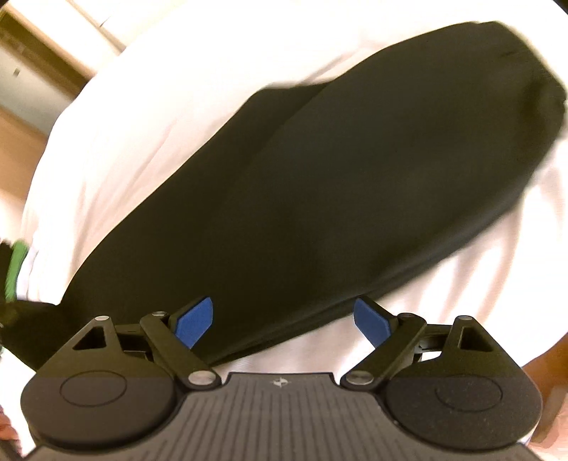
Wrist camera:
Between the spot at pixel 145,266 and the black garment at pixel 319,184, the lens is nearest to the black garment at pixel 319,184.
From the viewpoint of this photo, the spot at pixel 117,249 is 0.314 metres away.
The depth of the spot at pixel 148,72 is 0.539 metres.
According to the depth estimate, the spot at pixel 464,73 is 0.190 metres from the camera.
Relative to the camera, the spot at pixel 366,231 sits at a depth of 0.193 metres.
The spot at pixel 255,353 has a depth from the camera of 0.208 metres.
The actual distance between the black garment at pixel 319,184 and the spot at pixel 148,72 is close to 0.645 metres.
